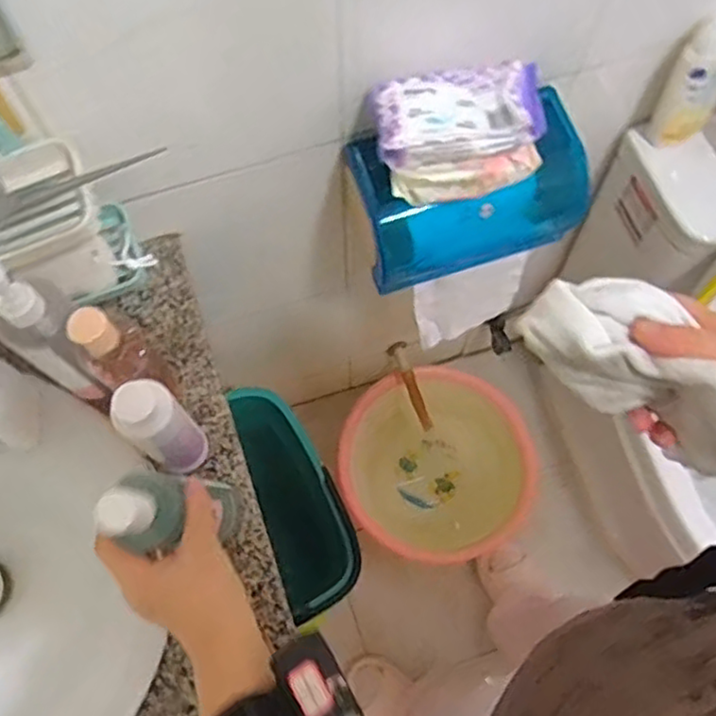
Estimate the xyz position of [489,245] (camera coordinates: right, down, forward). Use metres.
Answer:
(0.144, -0.121, 0.762)

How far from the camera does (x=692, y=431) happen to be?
1.381 feet

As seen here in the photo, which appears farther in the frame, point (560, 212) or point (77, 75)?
point (560, 212)

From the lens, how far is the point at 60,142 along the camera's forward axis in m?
0.542

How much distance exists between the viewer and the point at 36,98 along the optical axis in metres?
0.527

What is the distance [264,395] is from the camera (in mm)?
1045

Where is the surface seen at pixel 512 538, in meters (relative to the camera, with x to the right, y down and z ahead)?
(0.297, 0.351, 1.299)

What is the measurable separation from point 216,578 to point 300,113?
1.389ft

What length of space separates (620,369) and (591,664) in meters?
0.175

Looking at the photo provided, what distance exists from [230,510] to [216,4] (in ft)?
1.299

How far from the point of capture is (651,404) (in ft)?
1.378

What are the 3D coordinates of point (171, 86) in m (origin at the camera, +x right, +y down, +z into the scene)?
(-0.153, -0.221, 0.575)

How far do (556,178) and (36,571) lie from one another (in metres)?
0.719

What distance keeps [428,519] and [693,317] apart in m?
1.044

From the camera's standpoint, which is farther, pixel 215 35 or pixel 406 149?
pixel 406 149

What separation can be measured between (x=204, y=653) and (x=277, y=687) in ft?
0.198

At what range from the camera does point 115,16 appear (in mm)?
505

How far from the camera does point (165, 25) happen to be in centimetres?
52.9

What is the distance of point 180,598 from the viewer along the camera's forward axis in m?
0.442

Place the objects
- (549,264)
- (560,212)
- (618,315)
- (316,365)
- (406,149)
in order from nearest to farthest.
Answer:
(618,315) → (406,149) → (560,212) → (549,264) → (316,365)

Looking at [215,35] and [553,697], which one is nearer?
[553,697]

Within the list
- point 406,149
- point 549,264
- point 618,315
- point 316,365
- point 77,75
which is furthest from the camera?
point 316,365

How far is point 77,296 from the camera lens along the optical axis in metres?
0.620
